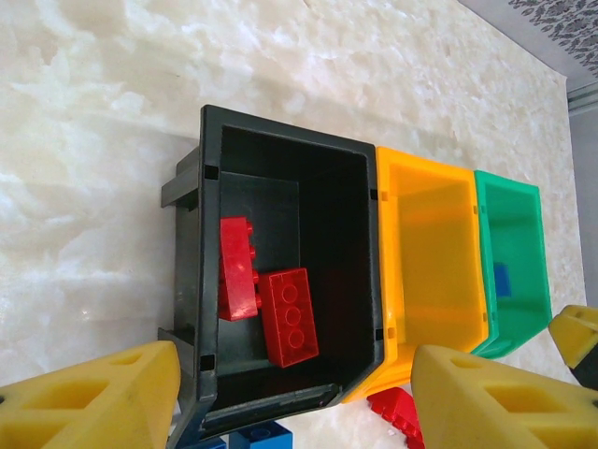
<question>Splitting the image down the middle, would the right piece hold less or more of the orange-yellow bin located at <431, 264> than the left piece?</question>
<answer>more</answer>
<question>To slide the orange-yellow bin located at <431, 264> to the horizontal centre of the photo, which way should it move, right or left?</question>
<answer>left</answer>
